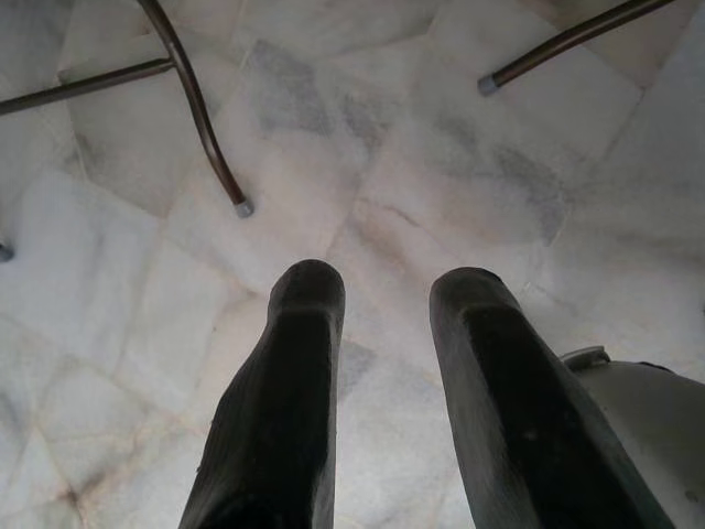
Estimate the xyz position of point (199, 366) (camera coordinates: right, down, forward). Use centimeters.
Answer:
(-24.3, 16.1, 69.8)

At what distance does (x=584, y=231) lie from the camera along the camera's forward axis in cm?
60.1

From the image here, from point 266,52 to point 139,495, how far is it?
0.73 metres

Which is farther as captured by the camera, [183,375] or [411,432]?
[183,375]

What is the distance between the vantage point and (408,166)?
642 mm

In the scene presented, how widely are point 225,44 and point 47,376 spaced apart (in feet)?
2.05

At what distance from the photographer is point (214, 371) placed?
69.3 centimetres

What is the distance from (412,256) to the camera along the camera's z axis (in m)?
0.64

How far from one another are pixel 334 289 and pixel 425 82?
615 mm

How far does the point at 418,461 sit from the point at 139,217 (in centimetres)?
57.1

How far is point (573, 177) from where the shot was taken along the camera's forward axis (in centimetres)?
60.4

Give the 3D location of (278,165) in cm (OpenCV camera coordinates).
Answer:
(-11.7, -14.6, 67.5)

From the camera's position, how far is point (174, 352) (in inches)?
27.87

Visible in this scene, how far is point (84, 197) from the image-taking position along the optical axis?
758mm

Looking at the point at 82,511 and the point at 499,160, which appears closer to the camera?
the point at 499,160

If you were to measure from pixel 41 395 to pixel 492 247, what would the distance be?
0.78 m

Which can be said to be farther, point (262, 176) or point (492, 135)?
point (262, 176)

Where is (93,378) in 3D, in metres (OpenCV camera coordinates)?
(-0.435, 0.191, 0.739)

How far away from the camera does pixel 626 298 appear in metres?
0.59

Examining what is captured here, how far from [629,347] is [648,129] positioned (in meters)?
0.29

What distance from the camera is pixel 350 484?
64.8 centimetres
